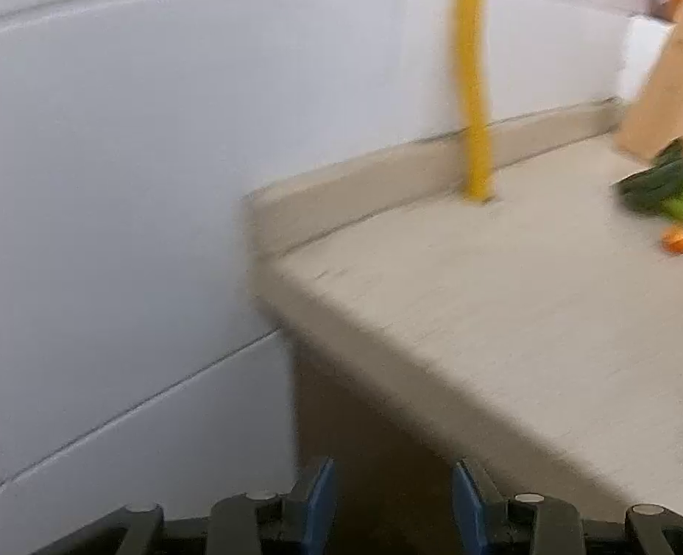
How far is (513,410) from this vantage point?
0.783ft

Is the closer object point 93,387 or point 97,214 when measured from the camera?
point 97,214

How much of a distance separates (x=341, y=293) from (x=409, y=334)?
0.051 metres

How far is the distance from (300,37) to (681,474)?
308mm

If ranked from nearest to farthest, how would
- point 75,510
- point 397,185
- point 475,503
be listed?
1. point 475,503
2. point 75,510
3. point 397,185

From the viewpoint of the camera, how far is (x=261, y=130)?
0.316m

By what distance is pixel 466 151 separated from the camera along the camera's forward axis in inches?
17.26

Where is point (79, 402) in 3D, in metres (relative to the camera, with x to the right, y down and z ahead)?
(-0.160, 0.070, 0.298)

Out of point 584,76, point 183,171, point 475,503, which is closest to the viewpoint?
point 475,503

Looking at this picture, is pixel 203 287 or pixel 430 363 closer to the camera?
pixel 430 363

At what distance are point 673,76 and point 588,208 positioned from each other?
0.233 metres

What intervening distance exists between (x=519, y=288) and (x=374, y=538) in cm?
26.4

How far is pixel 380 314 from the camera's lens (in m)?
0.298

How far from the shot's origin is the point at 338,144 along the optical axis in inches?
14.34

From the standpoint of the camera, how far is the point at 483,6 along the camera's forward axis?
1.305 ft

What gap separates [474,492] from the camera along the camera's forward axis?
11.0cm

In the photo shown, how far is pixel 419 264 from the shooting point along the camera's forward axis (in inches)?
13.42

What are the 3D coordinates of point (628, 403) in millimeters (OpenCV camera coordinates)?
(143, 61, 242)

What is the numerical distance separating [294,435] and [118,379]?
19.7 centimetres

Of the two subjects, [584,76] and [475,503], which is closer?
[475,503]

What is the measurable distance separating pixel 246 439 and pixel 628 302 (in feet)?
1.009

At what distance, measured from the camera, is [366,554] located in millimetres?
467

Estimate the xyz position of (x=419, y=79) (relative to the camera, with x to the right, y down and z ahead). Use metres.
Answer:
(0.055, -0.148, 0.388)
